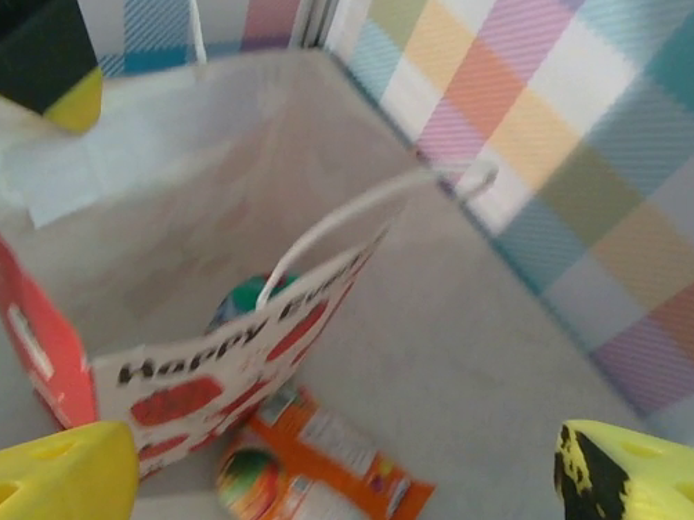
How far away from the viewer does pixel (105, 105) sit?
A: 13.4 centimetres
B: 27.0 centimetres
B: 27.0 centimetres
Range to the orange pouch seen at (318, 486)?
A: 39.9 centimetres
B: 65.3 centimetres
A: 39.9 centimetres
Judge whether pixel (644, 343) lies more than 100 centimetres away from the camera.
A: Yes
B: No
B: No
